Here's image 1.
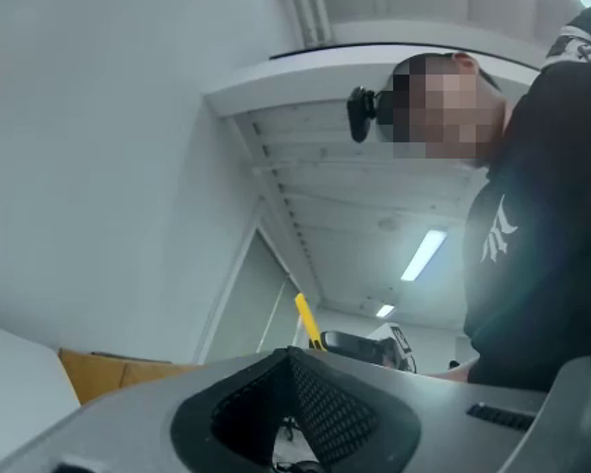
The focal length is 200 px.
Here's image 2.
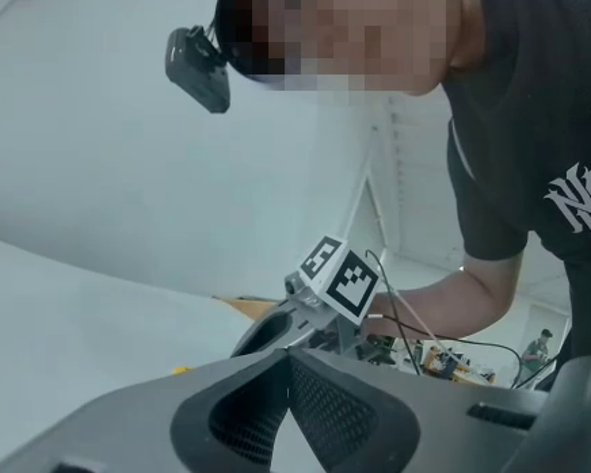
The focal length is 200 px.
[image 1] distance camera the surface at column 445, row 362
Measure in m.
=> 3.5 metres.
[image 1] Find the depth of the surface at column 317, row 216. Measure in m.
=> 2.3 metres.
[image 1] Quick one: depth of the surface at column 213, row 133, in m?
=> 1.3 metres.
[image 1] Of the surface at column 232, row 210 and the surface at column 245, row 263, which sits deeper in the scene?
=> The surface at column 245, row 263.
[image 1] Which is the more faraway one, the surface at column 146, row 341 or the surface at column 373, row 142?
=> The surface at column 373, row 142.
